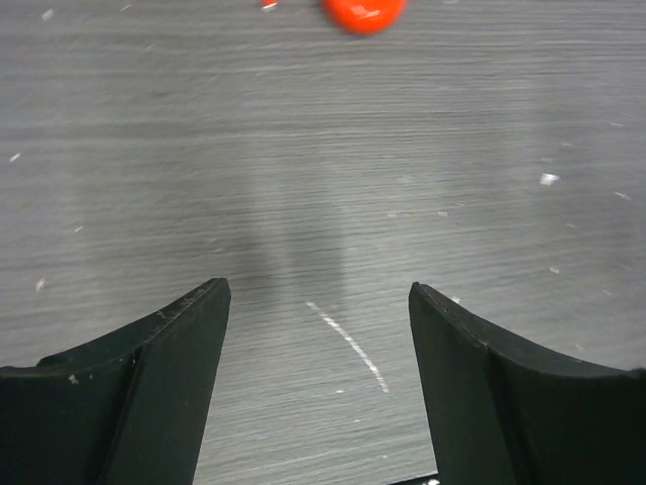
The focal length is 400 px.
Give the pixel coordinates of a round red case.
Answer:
(363, 10)

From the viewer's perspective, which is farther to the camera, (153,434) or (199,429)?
(199,429)

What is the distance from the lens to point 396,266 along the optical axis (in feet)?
0.806

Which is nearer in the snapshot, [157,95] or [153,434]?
[153,434]

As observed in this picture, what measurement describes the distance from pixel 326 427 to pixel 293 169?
158 millimetres

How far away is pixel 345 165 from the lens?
0.769 ft

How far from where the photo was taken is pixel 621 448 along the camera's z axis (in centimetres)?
5.0

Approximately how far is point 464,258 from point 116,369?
0.747ft

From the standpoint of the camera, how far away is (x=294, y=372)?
9.26 inches

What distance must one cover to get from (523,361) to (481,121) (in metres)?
0.215

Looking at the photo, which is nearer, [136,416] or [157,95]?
[136,416]

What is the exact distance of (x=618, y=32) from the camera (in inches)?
10.73

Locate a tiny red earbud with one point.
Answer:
(267, 4)

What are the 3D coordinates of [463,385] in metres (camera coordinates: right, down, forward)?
(0.033, 0.034, 0.093)

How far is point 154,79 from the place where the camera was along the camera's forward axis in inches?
8.17

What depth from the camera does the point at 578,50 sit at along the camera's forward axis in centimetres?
26.6

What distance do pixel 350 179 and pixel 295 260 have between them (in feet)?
0.191

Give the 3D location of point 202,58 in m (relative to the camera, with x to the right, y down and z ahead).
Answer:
(-0.065, -0.101, 0.212)

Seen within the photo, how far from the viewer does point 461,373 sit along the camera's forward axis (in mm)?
95
